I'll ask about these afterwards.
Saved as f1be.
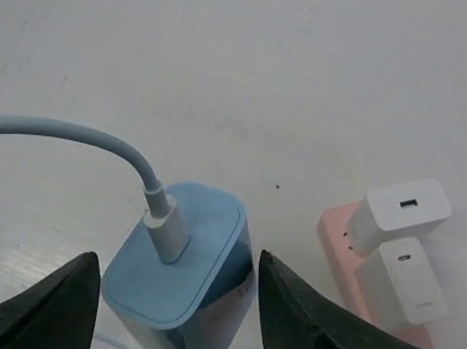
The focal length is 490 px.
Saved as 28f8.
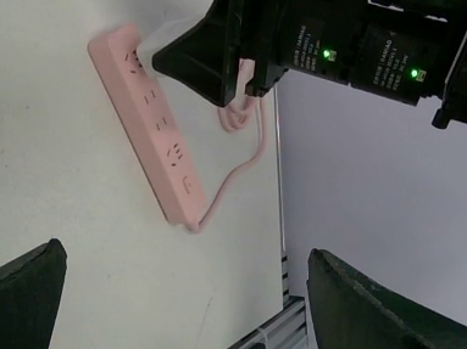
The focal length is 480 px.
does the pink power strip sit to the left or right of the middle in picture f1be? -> right
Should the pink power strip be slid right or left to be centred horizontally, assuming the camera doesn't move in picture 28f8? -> right
